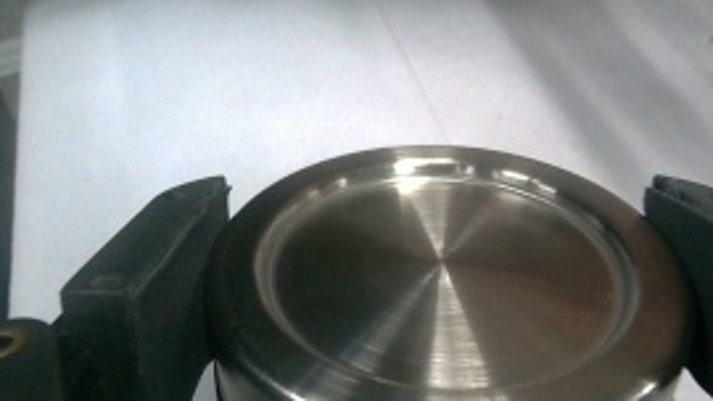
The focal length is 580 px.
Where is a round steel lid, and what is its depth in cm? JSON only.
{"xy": [450, 304], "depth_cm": 7.6}
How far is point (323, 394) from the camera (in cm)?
6.3
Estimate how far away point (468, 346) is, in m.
0.071
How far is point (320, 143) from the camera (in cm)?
14.9
